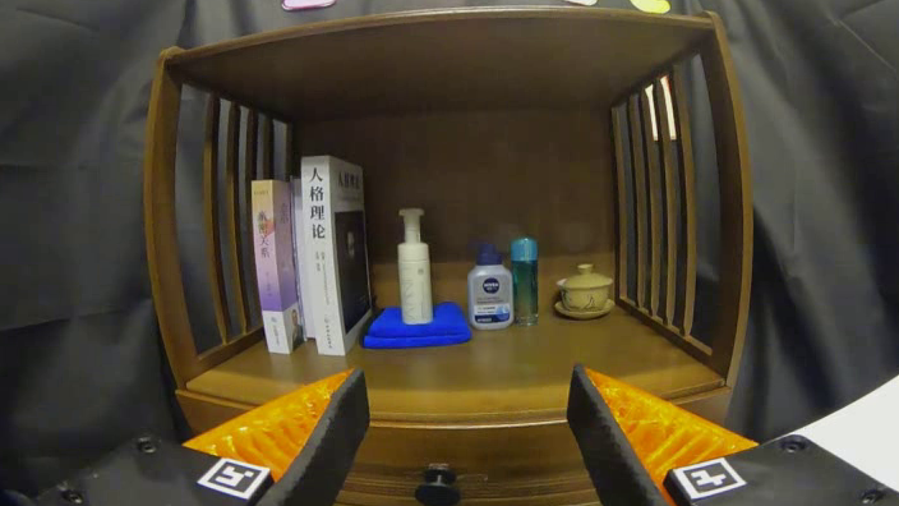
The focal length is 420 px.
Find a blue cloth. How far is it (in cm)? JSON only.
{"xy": [391, 335], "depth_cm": 48.0}
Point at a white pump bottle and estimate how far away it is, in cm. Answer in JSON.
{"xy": [413, 252], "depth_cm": 54.4}
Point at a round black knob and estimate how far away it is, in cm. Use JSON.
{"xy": [436, 495], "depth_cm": 27.0}
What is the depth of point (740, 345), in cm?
30.7
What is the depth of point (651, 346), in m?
0.42
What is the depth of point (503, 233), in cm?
64.6
